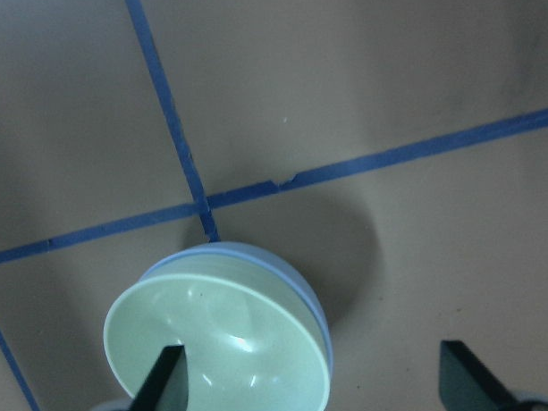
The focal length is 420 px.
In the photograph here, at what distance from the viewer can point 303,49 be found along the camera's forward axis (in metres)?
0.245

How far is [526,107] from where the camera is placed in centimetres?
22.7

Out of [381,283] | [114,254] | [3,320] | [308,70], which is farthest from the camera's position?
[3,320]

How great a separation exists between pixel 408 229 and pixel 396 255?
2.0cm

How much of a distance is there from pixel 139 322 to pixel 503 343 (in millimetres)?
237

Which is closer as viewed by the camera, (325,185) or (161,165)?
(325,185)

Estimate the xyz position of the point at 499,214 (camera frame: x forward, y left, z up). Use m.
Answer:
(0.248, -0.135, -0.006)

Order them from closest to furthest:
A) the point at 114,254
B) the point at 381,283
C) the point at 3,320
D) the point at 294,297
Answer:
the point at 294,297 < the point at 381,283 < the point at 114,254 < the point at 3,320

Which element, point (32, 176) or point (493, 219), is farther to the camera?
point (32, 176)

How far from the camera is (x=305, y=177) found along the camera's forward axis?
0.882ft

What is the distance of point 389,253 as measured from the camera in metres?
0.271

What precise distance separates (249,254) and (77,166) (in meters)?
0.155

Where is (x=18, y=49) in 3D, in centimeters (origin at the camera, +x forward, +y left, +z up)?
(28.9, 17.7, 10.8)

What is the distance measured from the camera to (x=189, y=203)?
29.5cm

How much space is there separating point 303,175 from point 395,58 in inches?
3.47

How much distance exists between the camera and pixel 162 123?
0.921 ft

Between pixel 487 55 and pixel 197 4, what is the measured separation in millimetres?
170

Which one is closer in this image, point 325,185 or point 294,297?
point 294,297

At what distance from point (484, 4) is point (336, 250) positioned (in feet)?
0.544

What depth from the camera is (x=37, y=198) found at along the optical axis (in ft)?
1.062

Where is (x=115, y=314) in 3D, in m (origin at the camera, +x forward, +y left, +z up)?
(0.244, 0.092, -0.063)

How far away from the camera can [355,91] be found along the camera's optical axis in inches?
9.67

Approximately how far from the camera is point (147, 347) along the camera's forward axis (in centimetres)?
27.6
